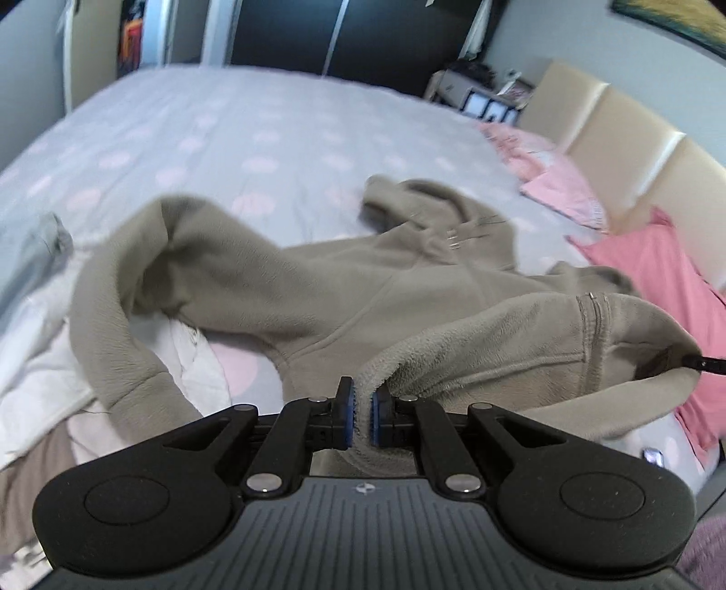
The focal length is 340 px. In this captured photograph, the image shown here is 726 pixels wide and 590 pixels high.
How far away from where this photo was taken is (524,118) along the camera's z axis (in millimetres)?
1518

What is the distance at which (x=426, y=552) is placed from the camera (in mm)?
41

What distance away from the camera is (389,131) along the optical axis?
963 mm

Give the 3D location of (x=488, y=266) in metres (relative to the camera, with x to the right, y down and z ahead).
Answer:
(0.204, -0.053, 0.556)

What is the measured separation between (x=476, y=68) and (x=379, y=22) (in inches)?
29.24

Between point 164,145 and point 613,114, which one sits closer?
point 164,145

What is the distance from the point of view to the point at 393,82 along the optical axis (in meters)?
2.068

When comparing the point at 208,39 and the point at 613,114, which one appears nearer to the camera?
the point at 613,114

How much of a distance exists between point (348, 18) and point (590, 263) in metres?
2.160

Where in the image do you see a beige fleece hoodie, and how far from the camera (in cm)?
(345, 291), 40.3 cm

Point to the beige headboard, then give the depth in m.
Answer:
[635, 150], 0.898 m

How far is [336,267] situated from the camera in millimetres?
418

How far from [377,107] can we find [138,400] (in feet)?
4.051

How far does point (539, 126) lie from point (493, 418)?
1.818 meters

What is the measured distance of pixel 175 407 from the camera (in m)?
0.215

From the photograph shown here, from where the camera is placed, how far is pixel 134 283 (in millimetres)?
256

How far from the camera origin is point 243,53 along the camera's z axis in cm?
179.5

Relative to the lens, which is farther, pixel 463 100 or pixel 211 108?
pixel 463 100

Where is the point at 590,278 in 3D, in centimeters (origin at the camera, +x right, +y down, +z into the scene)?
(45.7, -3.7, 58.8)
